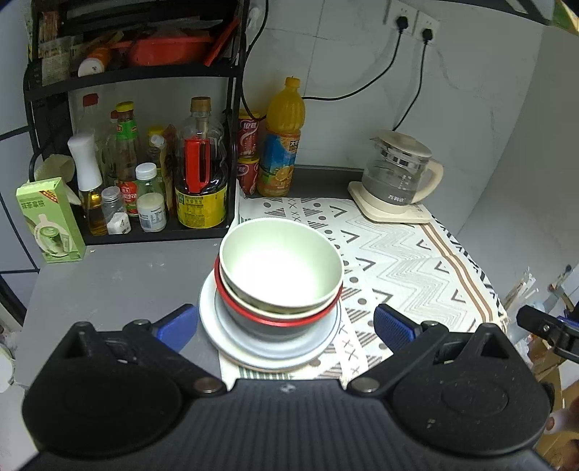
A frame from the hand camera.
[INFO] the red-rimmed bowl observed depth: 28.0 centimeters
[INFO] 3D distance between point column 453, row 120 and point column 381, row 216: 47.5 centimeters
[INFO] pale green round bowl (x, y): column 280, row 266
